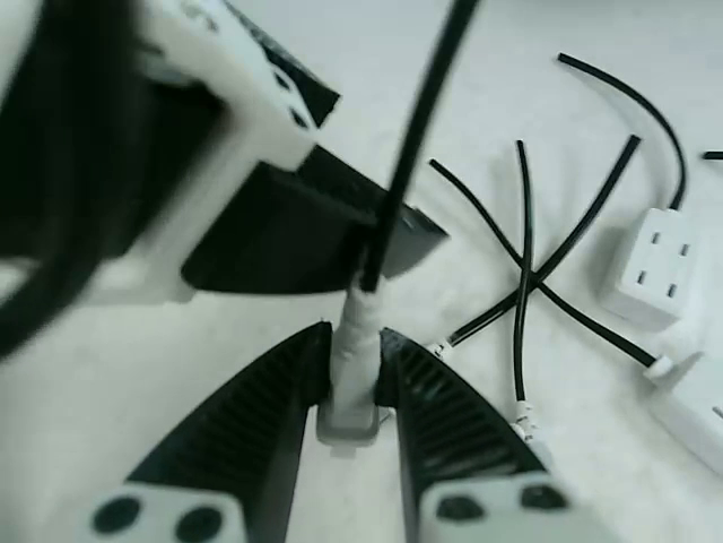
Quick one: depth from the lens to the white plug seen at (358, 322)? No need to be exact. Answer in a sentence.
The white plug seen at (358, 322) lies at roughly 4 in from the camera.
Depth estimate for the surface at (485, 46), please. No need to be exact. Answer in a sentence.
Seen from the camera, the surface at (485, 46) lies at a depth of 12 in.
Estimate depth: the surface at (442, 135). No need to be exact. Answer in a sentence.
The distance between the lens and the surface at (442, 135) is 11 in.
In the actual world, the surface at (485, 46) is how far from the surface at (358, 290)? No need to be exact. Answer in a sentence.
Between the surface at (485, 46) and the surface at (358, 290), the distance is 10 in.
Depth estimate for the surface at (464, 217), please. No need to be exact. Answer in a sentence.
Relative to the camera, the surface at (464, 217) sits at a depth of 10 in.
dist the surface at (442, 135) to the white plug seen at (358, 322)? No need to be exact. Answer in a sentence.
The real-world distance between the surface at (442, 135) and the white plug seen at (358, 322) is approximately 7 in.
